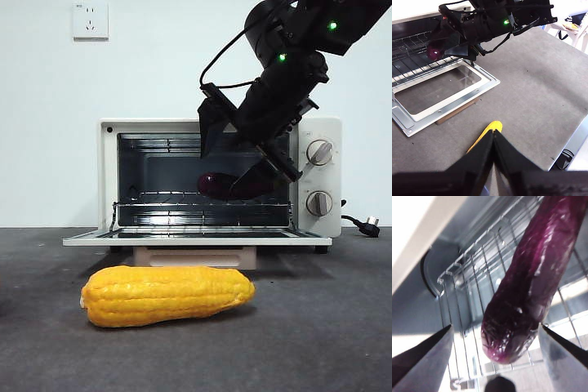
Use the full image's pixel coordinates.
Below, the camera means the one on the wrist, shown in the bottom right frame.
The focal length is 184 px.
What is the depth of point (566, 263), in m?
0.14
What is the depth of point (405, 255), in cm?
9.1
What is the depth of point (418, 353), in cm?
8.8
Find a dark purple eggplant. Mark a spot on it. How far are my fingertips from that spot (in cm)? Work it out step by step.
Where the fingertips would meet: at (497, 328), depth: about 13.4 cm
Dark purple eggplant: at (535, 277), depth: about 13.1 cm
Ahead = object depth - fingertip depth = 13.1 - 13.4 = -0.3 cm
Right of the fingertips: about 2.7 cm
Down from the fingertips: about -3.7 cm
Straight-line distance = sqrt(ahead^2 + right^2 + down^2) = sqrt((-0.3)^2 + 2.7^2 + (-3.7)^2) = 4.6 cm
